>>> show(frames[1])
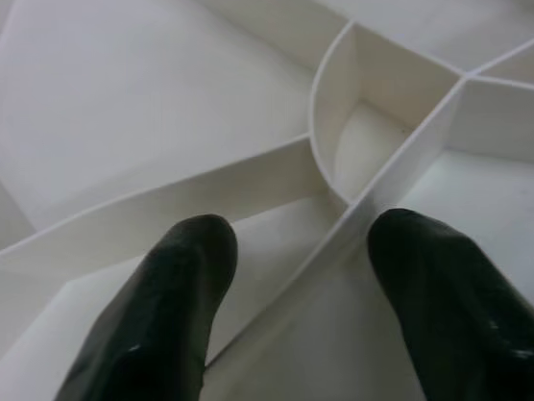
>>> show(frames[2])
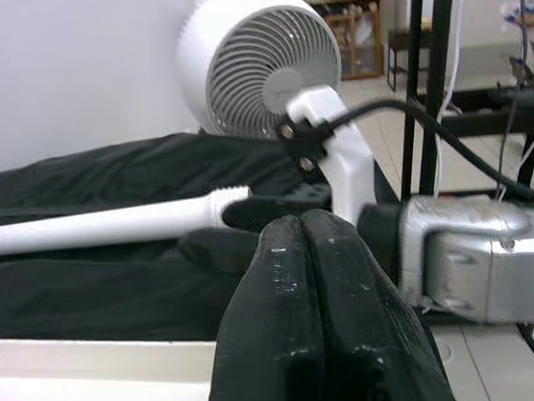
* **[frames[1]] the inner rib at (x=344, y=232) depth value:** 10.6 centimetres.
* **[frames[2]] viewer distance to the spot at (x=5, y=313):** 27.9 centimetres.
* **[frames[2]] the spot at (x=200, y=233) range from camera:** 24.8 centimetres.
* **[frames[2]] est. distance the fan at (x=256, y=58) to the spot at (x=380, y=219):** 41.8 centimetres.
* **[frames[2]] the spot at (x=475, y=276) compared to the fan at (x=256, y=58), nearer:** The spot at (x=475, y=276).
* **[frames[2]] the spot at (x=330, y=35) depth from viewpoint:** 57.9 centimetres.
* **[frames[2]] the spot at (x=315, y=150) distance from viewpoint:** 21.5 centimetres.
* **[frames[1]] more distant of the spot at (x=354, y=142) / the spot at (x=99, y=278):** The spot at (x=99, y=278).
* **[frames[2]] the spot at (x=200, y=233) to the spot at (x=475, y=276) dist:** 15.6 centimetres.
